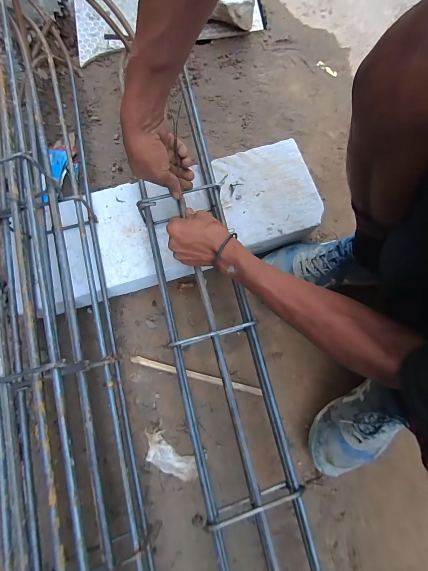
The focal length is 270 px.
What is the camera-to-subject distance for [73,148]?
619mm

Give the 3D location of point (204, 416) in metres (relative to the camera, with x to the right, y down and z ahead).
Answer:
(-0.018, 0.248, 0.508)

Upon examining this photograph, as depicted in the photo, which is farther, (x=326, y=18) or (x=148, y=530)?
(x=326, y=18)

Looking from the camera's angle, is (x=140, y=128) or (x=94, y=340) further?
(x=94, y=340)

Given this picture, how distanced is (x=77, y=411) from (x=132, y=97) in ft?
1.75

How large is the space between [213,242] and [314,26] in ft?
2.55

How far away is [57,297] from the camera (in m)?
0.48

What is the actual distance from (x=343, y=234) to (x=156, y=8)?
1.661ft

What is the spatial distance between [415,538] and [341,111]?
34.97 inches

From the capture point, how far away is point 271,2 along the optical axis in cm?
73.2

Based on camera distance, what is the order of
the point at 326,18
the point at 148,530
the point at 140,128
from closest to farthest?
the point at 140,128 < the point at 148,530 < the point at 326,18

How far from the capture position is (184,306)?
0.56 metres

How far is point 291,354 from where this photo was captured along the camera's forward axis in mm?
543

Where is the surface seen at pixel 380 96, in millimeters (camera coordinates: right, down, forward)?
(120, -136, 192)

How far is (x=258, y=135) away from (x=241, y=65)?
0.695 feet

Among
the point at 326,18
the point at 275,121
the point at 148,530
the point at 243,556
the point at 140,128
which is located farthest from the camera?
the point at 326,18

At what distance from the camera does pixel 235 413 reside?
0.39 m

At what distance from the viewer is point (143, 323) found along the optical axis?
21.55 inches

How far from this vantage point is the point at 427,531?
458 millimetres

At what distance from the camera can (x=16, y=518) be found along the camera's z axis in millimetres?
281

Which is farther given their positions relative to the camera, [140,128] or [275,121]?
[275,121]

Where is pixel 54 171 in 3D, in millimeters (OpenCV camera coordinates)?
(-358, -257, 600)

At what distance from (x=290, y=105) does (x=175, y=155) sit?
43.1 centimetres
